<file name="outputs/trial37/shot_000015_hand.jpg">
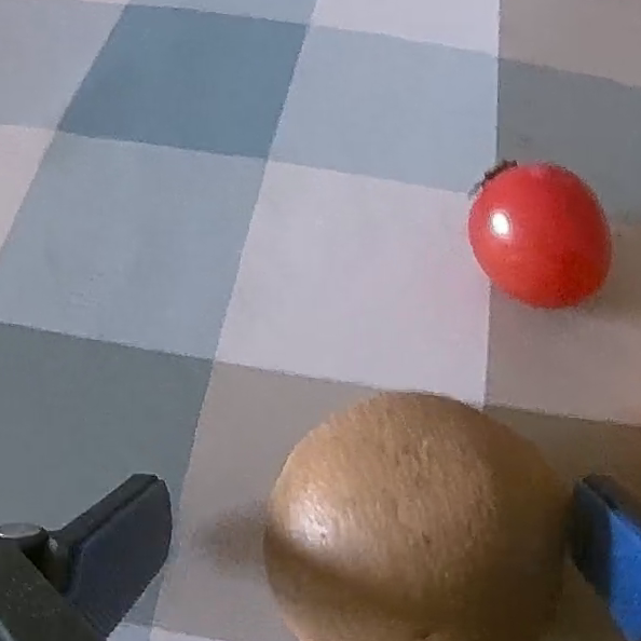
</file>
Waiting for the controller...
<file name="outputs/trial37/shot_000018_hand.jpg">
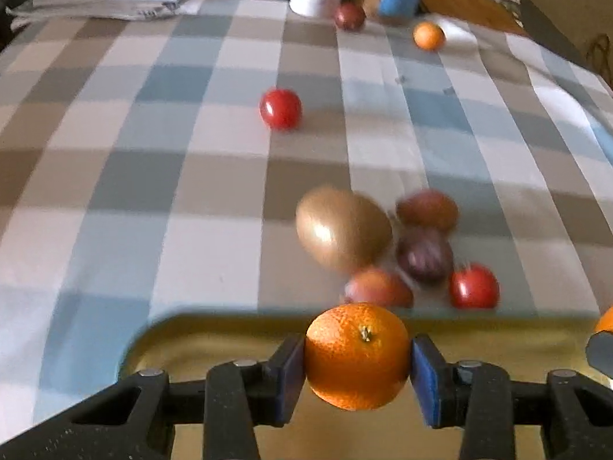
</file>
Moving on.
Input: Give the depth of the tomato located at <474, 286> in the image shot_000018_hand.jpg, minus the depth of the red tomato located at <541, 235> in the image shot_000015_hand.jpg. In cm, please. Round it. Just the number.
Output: 7
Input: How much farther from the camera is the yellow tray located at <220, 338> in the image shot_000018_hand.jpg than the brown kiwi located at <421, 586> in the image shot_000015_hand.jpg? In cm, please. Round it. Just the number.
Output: 10
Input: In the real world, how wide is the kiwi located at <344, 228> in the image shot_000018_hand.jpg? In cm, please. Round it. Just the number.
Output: 6
